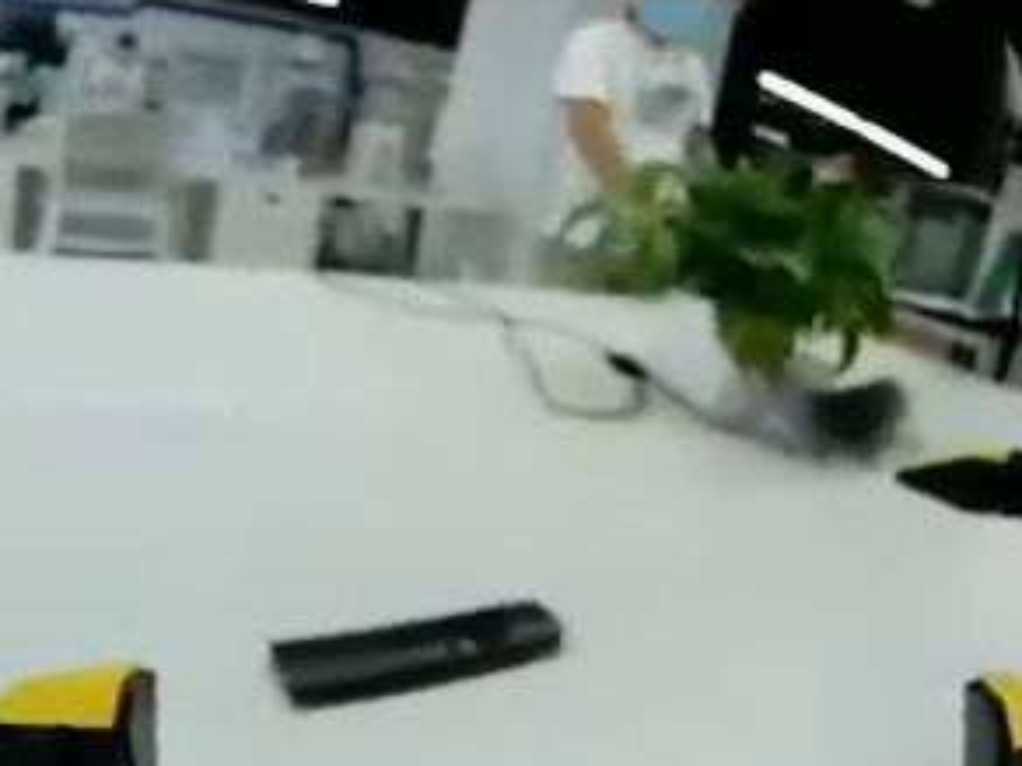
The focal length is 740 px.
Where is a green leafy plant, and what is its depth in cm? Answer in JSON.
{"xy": [785, 250], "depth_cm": 72.9}
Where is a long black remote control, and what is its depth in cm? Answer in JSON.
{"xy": [481, 641], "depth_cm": 33.6}
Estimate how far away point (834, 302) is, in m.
0.752
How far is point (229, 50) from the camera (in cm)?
378.2
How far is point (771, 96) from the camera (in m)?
4.109
